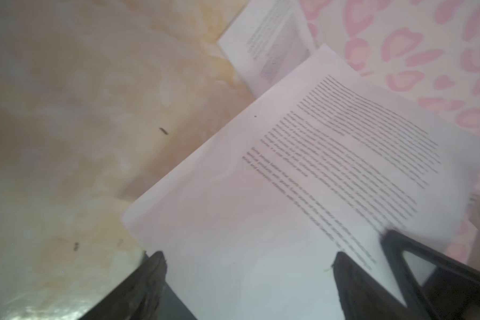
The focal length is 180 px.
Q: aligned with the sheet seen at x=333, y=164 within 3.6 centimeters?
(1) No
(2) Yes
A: 1
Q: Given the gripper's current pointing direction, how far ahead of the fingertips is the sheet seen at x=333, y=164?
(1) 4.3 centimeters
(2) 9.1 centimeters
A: 2
